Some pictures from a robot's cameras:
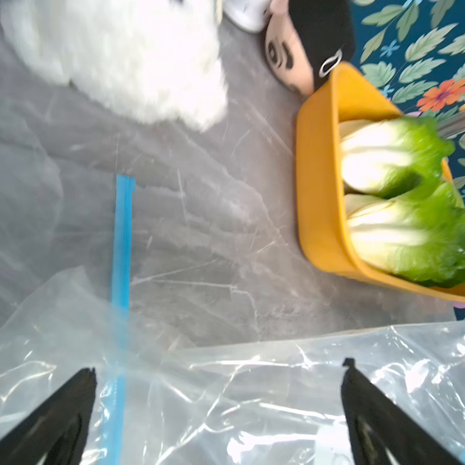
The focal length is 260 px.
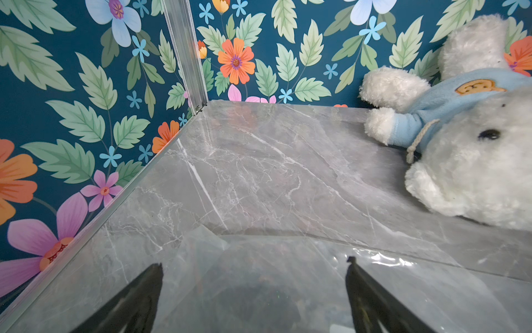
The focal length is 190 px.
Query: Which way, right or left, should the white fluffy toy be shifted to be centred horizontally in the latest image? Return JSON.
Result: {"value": "left"}
